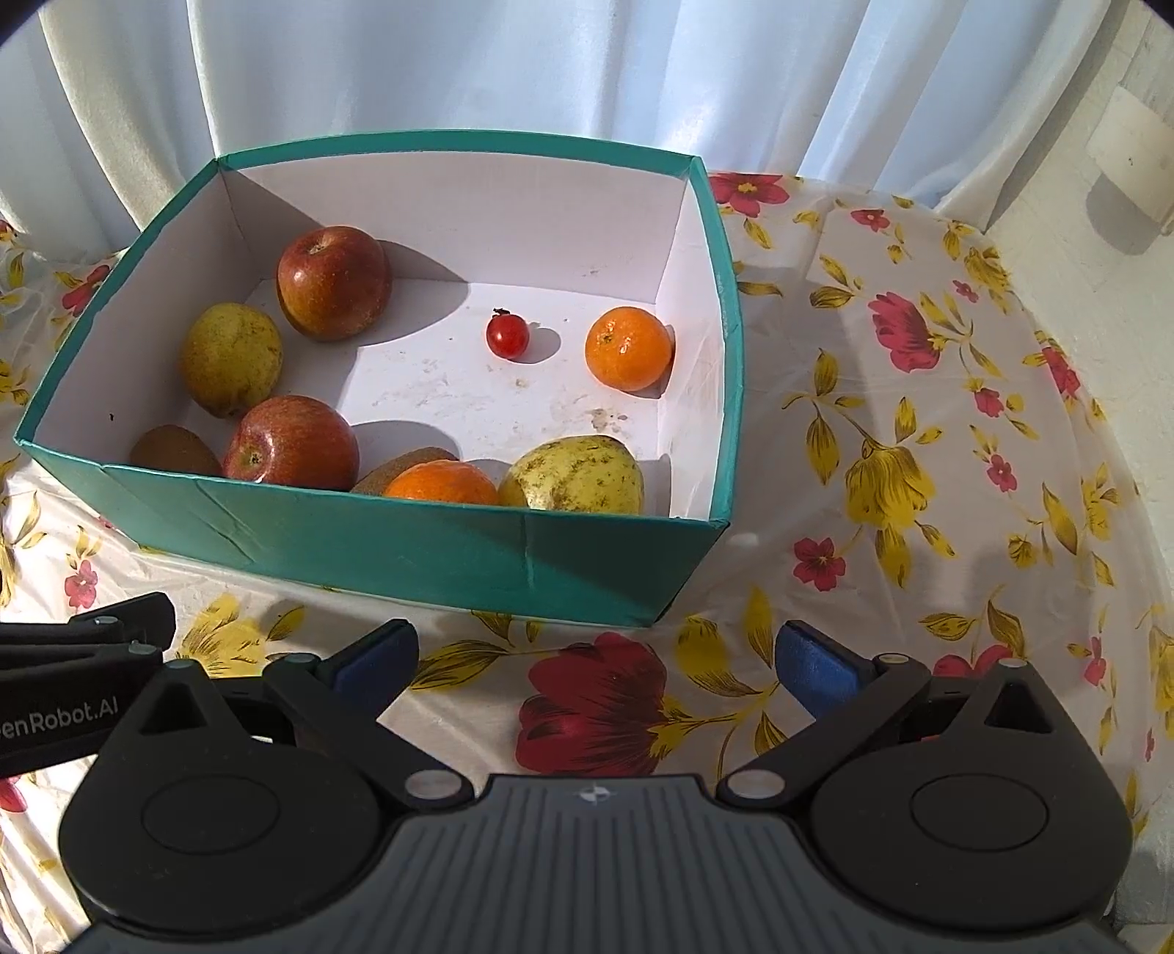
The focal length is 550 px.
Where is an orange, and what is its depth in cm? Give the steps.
Position in the image: (629, 346)
Opposite edges: (591, 326), (664, 372)
Span in the image = √((664 - 591)² + (372 - 326)²) = 86 px
Actual span ≈ 4.4 cm
Depth = focal length × actual span / span in the image = 550 × 4.4 / 86 = 28.1 cm
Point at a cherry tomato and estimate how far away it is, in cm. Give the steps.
Position in the image: (507, 332)
Opposite edges: (498, 356), (517, 314)
Span in the image = √((517 - 498)² + (356 - 314)²) = 46 px
Actual span ≈ 2.5 cm
Depth = focal length × actual span / span in the image = 550 × 2.5 / 46 = 29.9 cm
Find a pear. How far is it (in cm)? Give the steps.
Position in the image: (588, 475)
Opposite edges: (509, 469), (642, 476)
Span in the image = √((642 - 509)² + (476 - 469)²) = 133 px
Actual span ≈ 5.2 cm
Depth = focal length × actual span / span in the image = 550 × 5.2 / 133 = 21.5 cm
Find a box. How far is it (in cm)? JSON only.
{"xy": [556, 230], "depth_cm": 28.4}
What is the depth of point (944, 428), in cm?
31.5
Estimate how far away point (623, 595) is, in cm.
19.5
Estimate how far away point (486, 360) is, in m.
0.297
